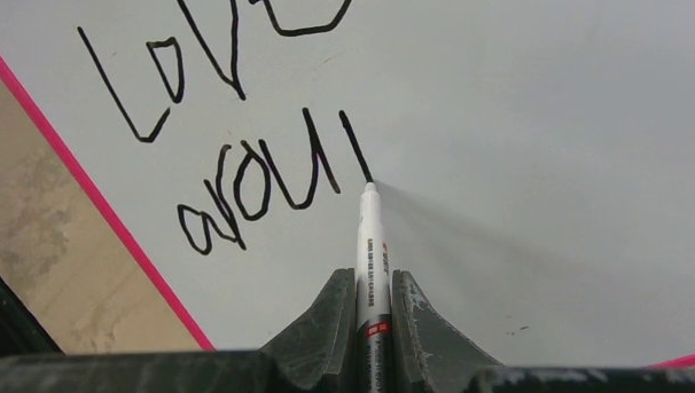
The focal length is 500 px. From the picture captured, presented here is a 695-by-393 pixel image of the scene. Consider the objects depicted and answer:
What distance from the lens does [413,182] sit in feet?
0.657

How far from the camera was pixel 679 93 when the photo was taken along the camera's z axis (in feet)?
0.556

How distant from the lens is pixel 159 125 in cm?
20.9

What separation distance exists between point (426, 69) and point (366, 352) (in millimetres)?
111

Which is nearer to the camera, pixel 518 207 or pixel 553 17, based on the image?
pixel 553 17

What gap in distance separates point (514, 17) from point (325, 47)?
6.8 centimetres

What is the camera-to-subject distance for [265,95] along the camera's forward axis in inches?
7.73

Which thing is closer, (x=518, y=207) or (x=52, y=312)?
(x=518, y=207)

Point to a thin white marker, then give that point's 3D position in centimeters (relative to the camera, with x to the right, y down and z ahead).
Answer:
[369,243], at (0.7, 1.5, 15.8)

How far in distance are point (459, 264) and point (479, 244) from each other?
0.013m

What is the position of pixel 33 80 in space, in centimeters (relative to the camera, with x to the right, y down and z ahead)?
(-12.6, -4.7, 20.8)

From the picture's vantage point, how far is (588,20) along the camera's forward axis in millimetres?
166

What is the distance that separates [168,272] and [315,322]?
6.01 inches

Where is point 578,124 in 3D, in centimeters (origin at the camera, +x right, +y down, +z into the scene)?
(8.7, -2.7, 18.0)

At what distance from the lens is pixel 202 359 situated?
39 millimetres

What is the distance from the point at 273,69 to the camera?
0.192 meters

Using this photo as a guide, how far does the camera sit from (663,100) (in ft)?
0.563

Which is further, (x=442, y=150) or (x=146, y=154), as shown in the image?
(x=146, y=154)
